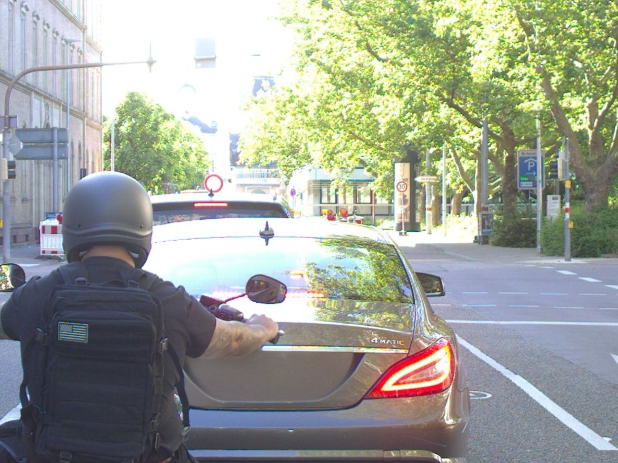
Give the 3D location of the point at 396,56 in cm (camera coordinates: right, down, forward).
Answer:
(356, -707, 7667)

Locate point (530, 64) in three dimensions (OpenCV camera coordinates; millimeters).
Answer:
(6551, -4928, 56088)

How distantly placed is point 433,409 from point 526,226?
64.1 m

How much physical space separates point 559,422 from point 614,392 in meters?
2.29

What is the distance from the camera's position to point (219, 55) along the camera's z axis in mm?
51790

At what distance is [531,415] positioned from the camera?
45.2ft

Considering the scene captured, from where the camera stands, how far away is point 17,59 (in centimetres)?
6324

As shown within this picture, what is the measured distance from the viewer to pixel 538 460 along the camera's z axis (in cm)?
1136

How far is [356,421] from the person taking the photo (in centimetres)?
796

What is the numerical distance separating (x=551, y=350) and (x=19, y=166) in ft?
148

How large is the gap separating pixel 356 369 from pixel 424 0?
6303cm

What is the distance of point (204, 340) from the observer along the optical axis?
5246mm

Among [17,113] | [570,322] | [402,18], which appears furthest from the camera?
[402,18]

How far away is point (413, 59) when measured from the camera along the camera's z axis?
7204 cm

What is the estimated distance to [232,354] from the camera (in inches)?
213

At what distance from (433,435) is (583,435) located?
4.80 metres

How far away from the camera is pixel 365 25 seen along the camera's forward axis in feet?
245

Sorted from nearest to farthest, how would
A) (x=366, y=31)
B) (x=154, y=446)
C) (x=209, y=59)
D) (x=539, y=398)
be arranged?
(x=154, y=446)
(x=539, y=398)
(x=209, y=59)
(x=366, y=31)

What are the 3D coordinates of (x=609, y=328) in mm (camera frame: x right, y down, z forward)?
(3805, 1224, 24000)

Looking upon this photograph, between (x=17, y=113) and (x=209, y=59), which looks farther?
(x=17, y=113)

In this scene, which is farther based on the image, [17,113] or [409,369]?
[17,113]

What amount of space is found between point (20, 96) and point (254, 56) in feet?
47.0
